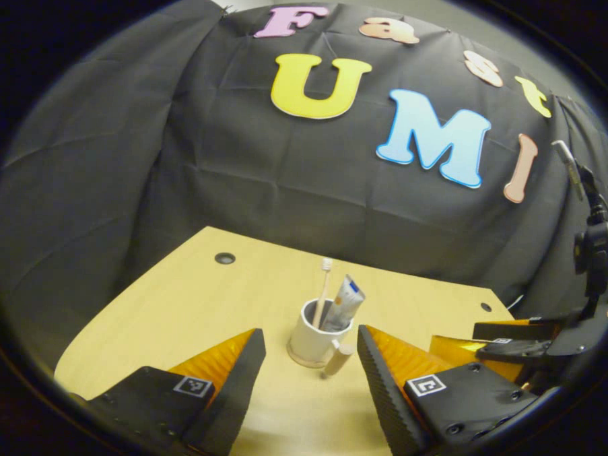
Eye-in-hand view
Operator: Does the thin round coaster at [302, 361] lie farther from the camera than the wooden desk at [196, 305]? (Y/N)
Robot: N
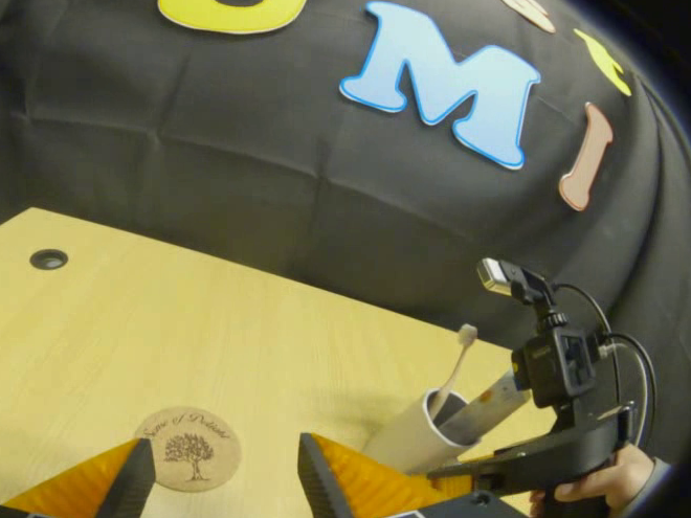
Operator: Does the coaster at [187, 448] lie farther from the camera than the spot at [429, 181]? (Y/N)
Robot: N
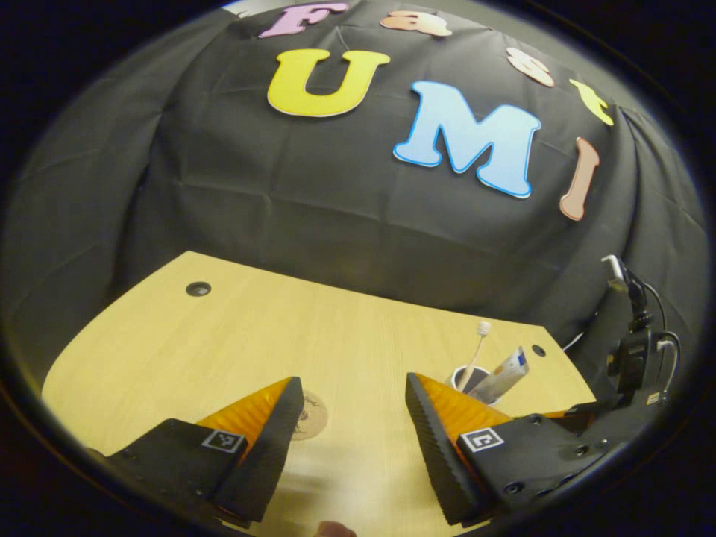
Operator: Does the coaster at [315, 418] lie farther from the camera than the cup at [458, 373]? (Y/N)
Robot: N
